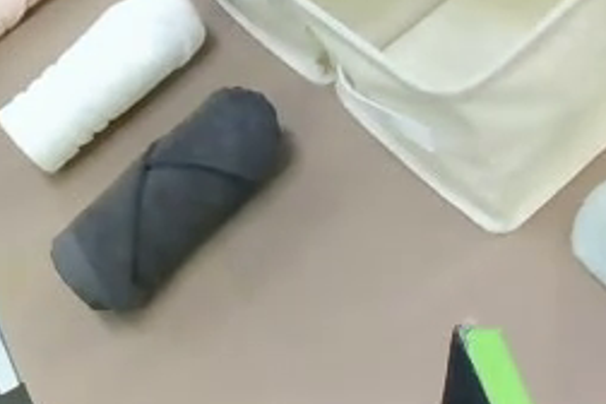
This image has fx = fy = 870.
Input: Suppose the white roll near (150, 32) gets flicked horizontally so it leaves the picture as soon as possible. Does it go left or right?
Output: Left
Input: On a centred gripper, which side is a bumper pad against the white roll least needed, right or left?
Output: Right
